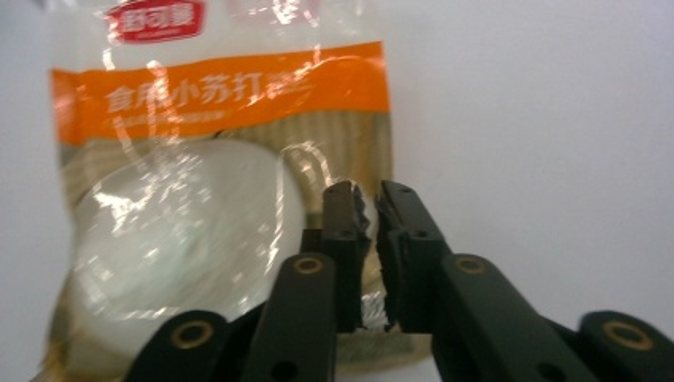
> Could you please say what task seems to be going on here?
The gripper seems to be reaching for a plastic package to grasp it.
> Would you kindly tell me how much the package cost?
I'm afraid I can't tell the package's price from this photo.
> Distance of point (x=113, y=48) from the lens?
The camera is separated from point (x=113, y=48) by 6.4 inches.
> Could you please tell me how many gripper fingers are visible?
Two fingers.
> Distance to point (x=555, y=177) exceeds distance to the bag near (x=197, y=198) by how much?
The range offset of point (x=555, y=177) beyond the bag near (x=197, y=198) is 1.5 inches.
